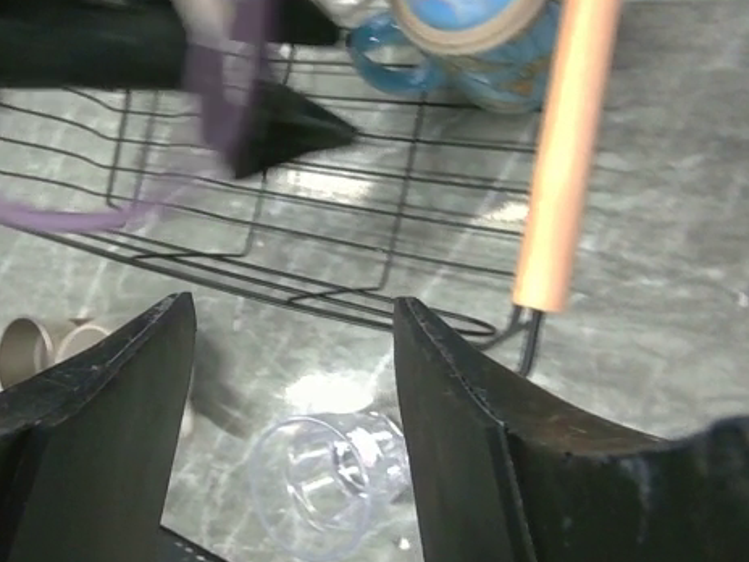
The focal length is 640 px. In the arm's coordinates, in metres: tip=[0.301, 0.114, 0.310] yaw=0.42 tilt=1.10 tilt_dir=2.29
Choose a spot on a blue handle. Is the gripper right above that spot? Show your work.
Blue handle: at (381, 33)
Going straight down, the gripper lands at: (549, 318)
Offset right in the image ~ -0.055 m
Offset up in the image ~ 0.154 m
Image right, in the arm's axes = (cos(yaw), sin(yaw)) = (cos(0.42), sin(0.42)) = (0.913, 0.408)
Image up, in the arm's axes = (-sin(yaw), cos(yaw)) = (-0.408, 0.913)
Move = offset right * image right + offset up * image up = -0.055 * (0.913, 0.408) + 0.154 * (-0.408, 0.913) = (-0.113, 0.118) m
Goal = tip + move = (0.301, 0.114) + (-0.113, 0.118) = (0.188, 0.232) m
Distance to move = sqrt((-0.113)**2 + 0.118**2) = 0.163 m
Lined up (within 0.02 m)? 0.163 >= 0.02, so no
